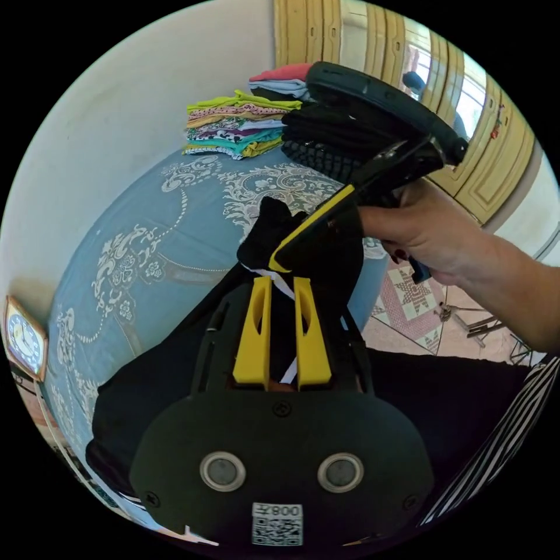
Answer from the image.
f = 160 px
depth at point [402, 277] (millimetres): 1129
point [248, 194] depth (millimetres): 469
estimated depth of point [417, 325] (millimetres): 993
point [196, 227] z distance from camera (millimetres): 427
